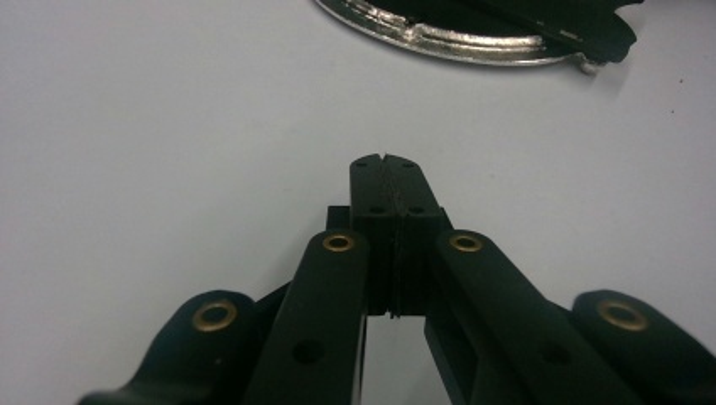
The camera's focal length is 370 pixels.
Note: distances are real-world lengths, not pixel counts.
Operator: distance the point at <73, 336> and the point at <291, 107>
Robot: 0.118 m
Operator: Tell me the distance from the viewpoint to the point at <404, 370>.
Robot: 0.112 m
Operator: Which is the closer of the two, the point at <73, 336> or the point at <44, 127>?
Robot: the point at <73, 336>
